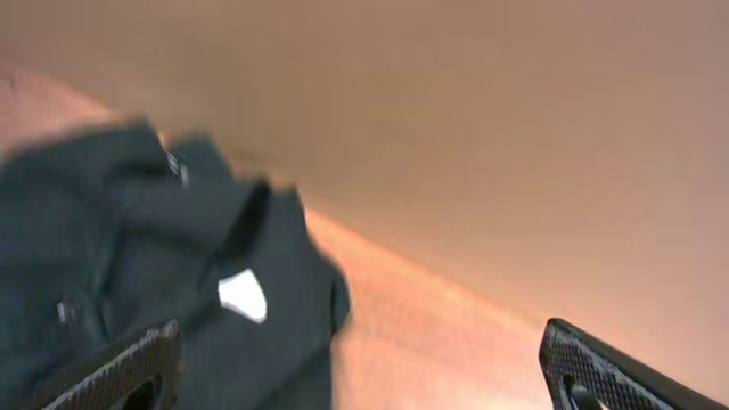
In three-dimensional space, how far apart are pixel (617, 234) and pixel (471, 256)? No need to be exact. 14 centimetres
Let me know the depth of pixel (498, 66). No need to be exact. 20 centimetres
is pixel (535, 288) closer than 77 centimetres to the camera Yes
